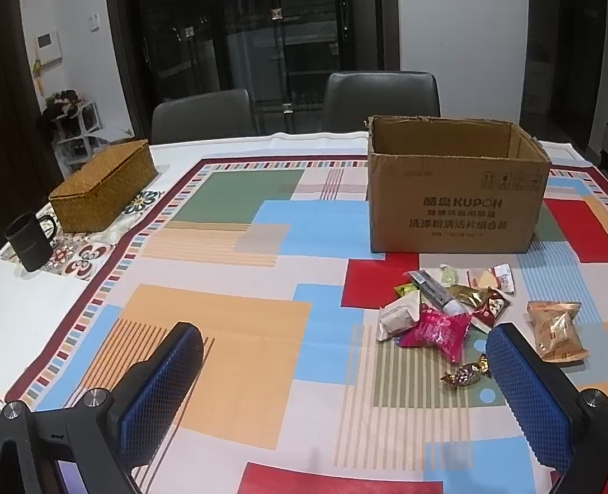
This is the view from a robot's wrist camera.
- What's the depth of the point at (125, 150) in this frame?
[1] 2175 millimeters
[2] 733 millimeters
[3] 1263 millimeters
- 2
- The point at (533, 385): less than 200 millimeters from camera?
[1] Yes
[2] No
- 1
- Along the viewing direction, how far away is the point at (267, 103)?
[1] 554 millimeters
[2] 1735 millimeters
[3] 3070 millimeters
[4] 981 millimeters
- 2
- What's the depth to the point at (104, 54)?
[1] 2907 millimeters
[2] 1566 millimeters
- 2
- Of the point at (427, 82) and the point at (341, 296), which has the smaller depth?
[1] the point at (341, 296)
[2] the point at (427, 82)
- 1
